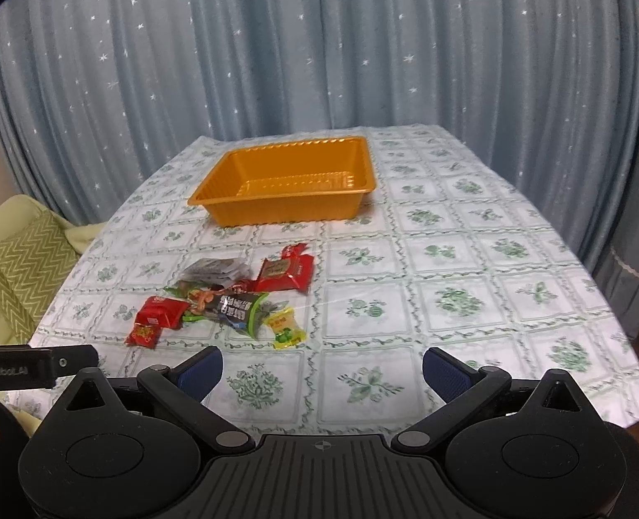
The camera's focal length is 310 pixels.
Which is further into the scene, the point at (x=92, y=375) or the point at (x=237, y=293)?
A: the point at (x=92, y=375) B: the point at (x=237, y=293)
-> B
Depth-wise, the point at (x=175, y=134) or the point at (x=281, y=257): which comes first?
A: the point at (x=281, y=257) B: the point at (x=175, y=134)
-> A
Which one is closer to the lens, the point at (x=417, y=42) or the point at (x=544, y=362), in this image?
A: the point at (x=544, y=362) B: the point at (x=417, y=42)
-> A
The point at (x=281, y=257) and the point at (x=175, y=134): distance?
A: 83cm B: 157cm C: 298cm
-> A
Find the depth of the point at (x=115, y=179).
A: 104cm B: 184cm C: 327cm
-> A
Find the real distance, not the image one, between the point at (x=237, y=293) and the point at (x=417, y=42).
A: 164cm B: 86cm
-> B
